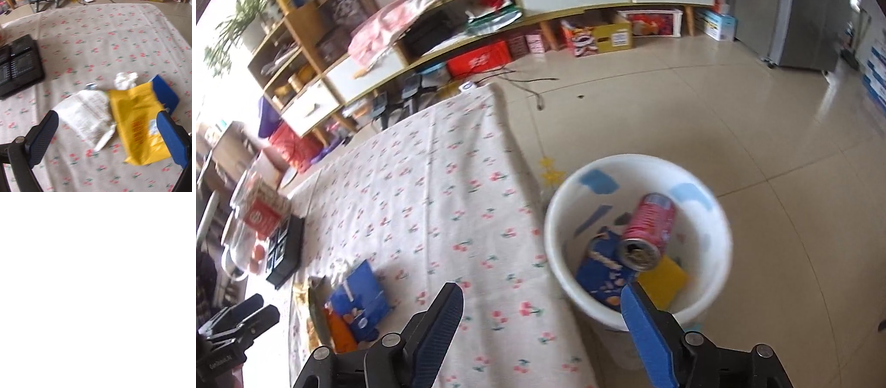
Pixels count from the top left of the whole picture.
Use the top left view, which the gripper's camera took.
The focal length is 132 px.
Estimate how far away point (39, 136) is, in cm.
7.3
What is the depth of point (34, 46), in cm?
23.3
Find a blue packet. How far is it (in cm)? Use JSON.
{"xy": [166, 92], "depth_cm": 21.7}
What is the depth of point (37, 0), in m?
0.769
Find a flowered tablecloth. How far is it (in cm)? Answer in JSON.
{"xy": [91, 38], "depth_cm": 28.4}
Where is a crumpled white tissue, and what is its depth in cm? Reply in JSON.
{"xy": [125, 80], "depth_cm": 22.4}
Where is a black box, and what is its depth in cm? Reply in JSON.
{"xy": [16, 66], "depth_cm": 19.0}
